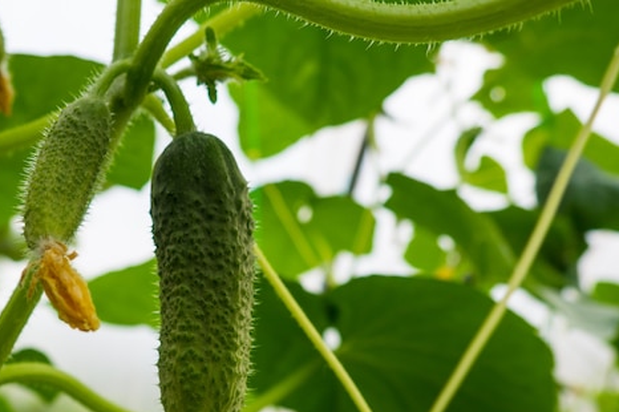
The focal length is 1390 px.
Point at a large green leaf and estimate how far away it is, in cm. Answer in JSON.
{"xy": [403, 359], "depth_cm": 63.1}
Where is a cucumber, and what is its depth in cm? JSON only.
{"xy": [199, 307], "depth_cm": 34.9}
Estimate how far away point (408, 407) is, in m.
0.652
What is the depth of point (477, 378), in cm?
63.4
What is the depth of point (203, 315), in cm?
34.8
